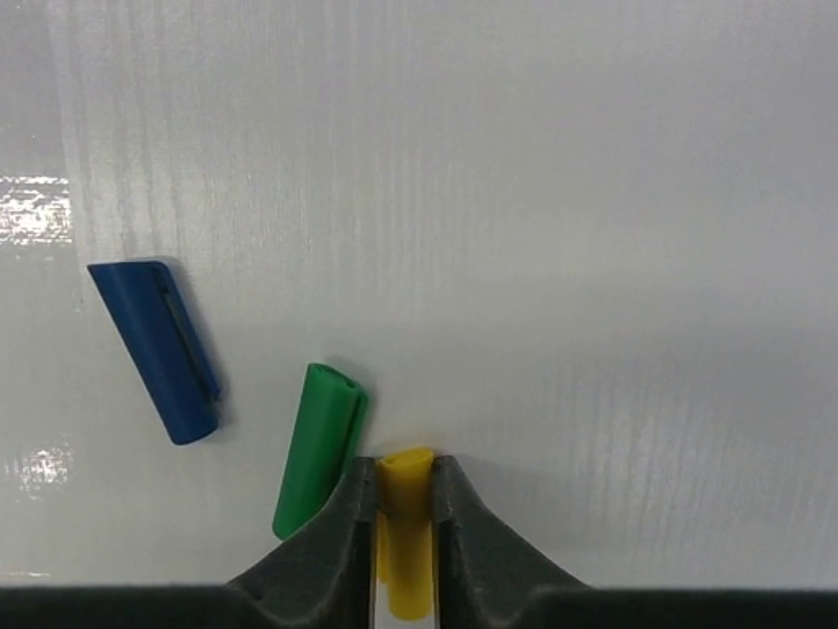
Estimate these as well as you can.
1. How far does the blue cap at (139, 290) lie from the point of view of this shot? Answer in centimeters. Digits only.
12.9
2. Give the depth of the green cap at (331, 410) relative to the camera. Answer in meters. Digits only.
0.136
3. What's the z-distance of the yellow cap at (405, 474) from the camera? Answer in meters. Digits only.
0.141
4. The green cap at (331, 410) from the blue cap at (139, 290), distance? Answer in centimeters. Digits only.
4.6
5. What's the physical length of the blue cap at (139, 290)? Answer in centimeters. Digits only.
3.9
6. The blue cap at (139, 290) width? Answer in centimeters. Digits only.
1.4
